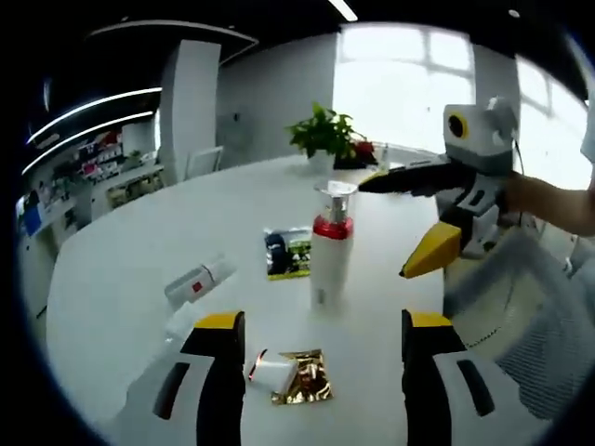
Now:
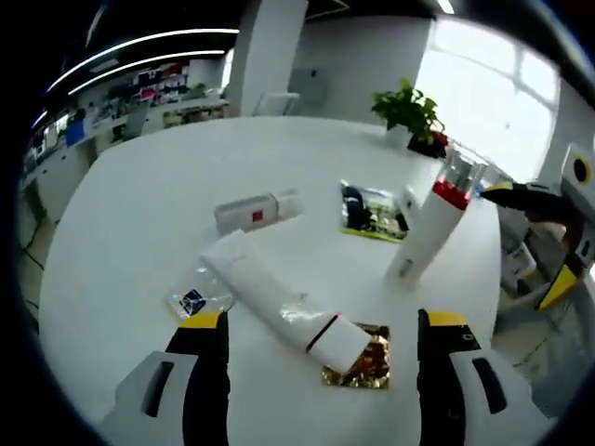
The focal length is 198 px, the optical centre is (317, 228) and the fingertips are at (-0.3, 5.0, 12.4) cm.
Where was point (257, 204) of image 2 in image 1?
[194, 278]
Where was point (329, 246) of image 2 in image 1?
[260, 296]
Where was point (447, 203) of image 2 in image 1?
[328, 238]
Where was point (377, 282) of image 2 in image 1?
[305, 314]
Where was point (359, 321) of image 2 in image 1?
[292, 350]
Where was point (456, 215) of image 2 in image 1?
[340, 244]
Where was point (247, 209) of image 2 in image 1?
[188, 283]
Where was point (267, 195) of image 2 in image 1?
[200, 267]
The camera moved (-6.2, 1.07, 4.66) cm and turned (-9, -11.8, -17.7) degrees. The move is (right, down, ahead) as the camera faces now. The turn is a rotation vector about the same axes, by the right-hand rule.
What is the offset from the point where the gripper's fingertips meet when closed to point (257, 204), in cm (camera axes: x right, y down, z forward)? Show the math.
Match in image 1: (194, 278)
Lens distortion: too large to triangulate
Depth by eye ~ 24.1 cm
Right of the camera ~ -7.5 cm
Down from the camera ~ -3.1 cm
Offset = (right, down, depth) - fingertips = (-7.5, -3.1, 24.1) - (-0.3, 5.0, 12.4) = (-7.2, -8.1, 11.7) cm
Between the fingers? no
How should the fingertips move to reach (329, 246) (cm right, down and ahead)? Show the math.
Match in image 1: (260, 296)
Lens distortion: too large to triangulate
Depth by eye ~ 24.5 cm
Right of the camera = (x - centre x) * depth / focal length = (329 - 317) * 24.5 / 198 = 1.5 cm
Down from the camera = (y - centre y) * depth / focal length = (246 - 228) * 24.5 / 198 = 2.2 cm
Offset = (right, down, depth) - fingertips = (1.5, 2.2, 24.5) - (-0.3, 5.0, 12.4) = (1.8, -2.8, 12.1) cm
Between the fingers? no
